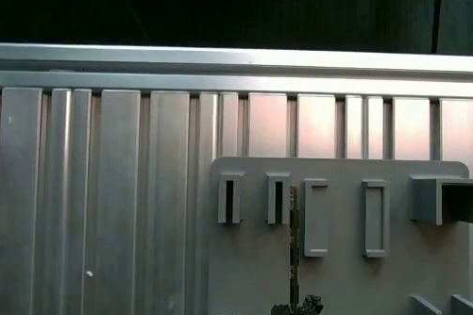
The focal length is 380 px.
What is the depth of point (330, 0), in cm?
114.4
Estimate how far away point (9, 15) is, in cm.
110.9
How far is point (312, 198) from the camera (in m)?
0.287
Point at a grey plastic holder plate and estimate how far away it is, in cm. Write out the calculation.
Location: (367, 257)
Opposite edges: (210, 254), (468, 258)
Size in the image = √((468 − 210)² + (258 − 254)²) = 258 px
Actual size ≈ 20.6 cm
Depth = focal length × actual size / size in the image = 380 × 20.6 / 258 = 30.3 cm
